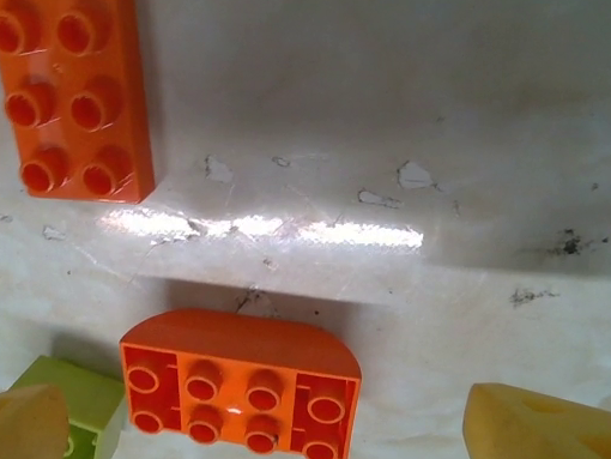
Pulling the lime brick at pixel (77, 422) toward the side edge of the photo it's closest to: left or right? left
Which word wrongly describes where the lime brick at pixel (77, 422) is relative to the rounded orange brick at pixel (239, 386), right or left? right
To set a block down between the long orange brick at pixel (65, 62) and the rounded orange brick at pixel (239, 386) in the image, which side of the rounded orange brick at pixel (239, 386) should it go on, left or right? left
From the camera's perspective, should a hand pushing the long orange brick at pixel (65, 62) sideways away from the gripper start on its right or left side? right
